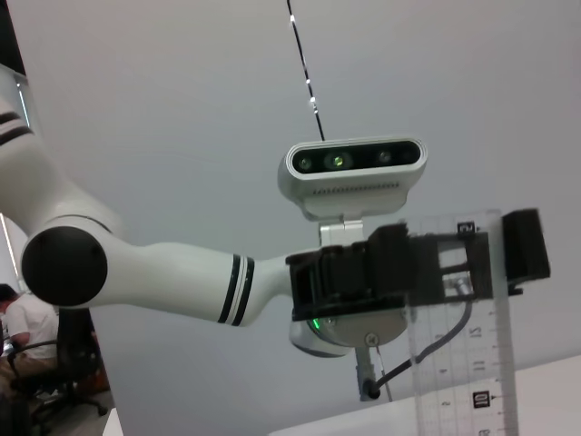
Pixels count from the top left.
**Question:** How far back from the lens is the point at (44, 210), in m? Use a full sentence.
**Answer:** The range from the camera to the point at (44, 210) is 0.490 metres.

**Question:** How far back from the lens is the point at (3, 61), in m? Use a full sentence.
**Answer:** The camera sees the point at (3, 61) at a depth of 4.070 metres.

**Question:** What is the distance between the camera and the point at (60, 89), in m? Use a full sentence.
**Answer:** The estimated depth of the point at (60, 89) from the camera is 0.797 metres.

**Question:** Assess if the point at (400, 402) is at a larger distance from the camera than the point at (16, 421). Write 1 for yes and 0 for no.
**Answer:** 0

**Question:** Report the depth value at the point at (133, 345). Answer in m. Use a full sentence.
**Answer:** The depth at the point at (133, 345) is 0.805 metres.

**Question:** What's the camera depth reading for the point at (376, 123), in m? Use a full sentence.
**Answer:** The camera's distance to the point at (376, 123) comes out to 0.794 metres.

